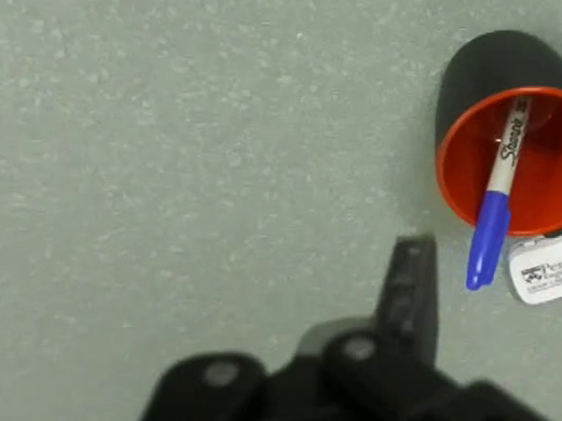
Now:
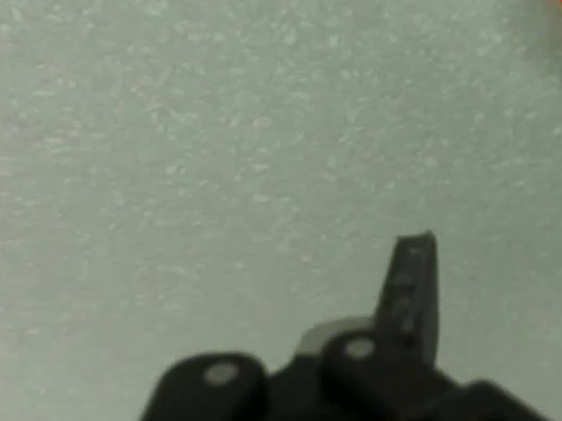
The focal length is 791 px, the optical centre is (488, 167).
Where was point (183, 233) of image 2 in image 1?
[88, 289]
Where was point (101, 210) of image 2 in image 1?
[27, 258]
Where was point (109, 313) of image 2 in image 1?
out of view
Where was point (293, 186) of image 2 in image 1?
[195, 269]
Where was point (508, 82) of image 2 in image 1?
[380, 224]
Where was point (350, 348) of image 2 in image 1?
on the gripper
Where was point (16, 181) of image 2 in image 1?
out of view
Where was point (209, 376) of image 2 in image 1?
on the gripper
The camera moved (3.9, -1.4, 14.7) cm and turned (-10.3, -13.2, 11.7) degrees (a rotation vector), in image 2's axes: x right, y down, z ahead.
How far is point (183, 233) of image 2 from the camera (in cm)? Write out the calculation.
Match in image 1: (88, 289)
Lens distortion: small
Corrected for the turn = (88, 289) rotated by (10.3, 13.2, -11.7) degrees = (316, 196)
Disparity in x = 316 - 183 = 133 px
Pixels from centre = 316 - 488 = -172 px
Depth = (focal length · move right - pixels from centre · move ahead) / disparity = (791 · 3.9 - (-172) · 14.7) / 133 = (3084.9 - (-2528.4)) / 133 = 5613.3 / 133 = 42.2 cm
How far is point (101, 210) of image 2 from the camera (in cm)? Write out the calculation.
Match in image 1: (27, 258)
Lens distortion: small
Corrected for the turn = (27, 258) rotated by (10.3, 13.2, -11.7) degrees = (260, 178)
Disparity in x = 260 - 101 = 159 px
Pixels from centre = 260 - 488 = -228 px
Depth = (focal length · move right - pixels from centre · move ahead) / disparity = (791 · 3.9 - (-228) · 14.7) / 159 = (3084.9 - (-3351.6)) / 159 = 6436.5 / 159 = 40.5 cm
